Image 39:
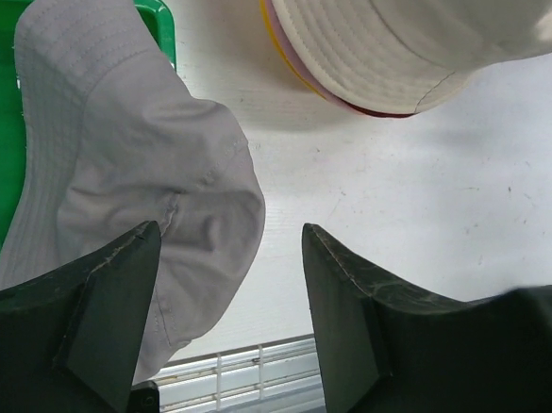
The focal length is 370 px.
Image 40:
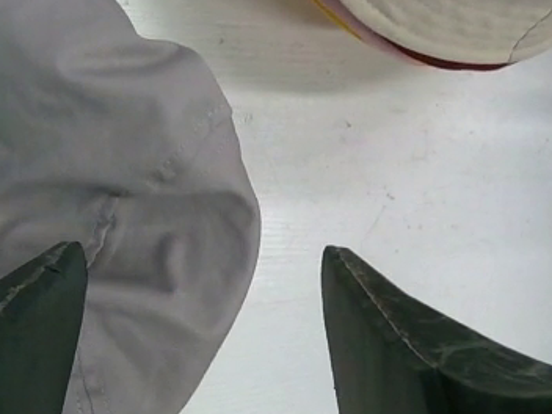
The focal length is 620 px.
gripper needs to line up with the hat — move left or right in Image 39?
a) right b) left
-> b
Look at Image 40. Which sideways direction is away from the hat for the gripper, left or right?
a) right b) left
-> a
